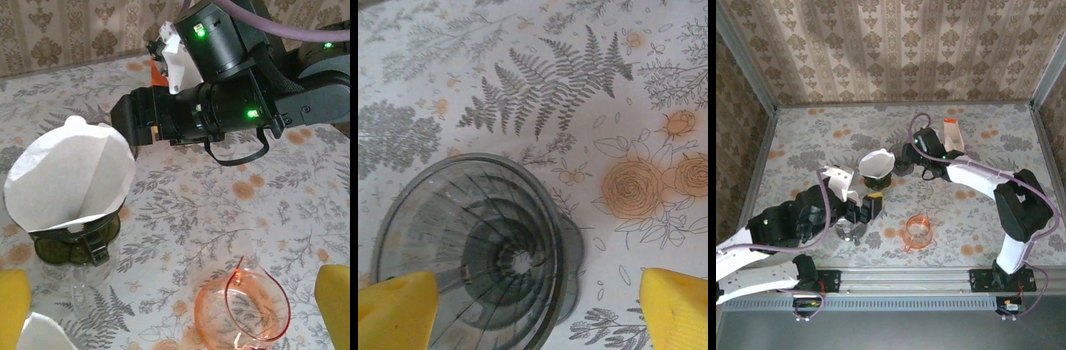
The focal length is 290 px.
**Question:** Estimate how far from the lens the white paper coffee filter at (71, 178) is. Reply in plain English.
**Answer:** In this image, the depth of the white paper coffee filter at (71, 178) is roughly 27.9 centimetres.

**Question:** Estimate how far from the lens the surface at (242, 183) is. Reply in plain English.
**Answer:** From the lens, the surface at (242, 183) is about 52.8 centimetres away.

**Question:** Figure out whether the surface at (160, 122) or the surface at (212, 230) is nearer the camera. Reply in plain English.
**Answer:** Looking at the surface at (212, 230) and the surface at (160, 122), what sits nearer the lens is the surface at (160, 122).

